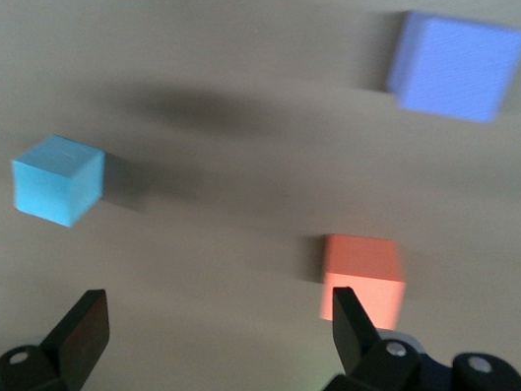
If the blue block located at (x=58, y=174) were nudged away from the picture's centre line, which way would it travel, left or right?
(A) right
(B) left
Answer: (B) left
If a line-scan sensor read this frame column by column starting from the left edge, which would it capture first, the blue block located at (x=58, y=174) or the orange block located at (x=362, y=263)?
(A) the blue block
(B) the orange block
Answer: (A) the blue block
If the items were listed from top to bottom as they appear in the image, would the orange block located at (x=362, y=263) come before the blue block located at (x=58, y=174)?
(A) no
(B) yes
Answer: (A) no
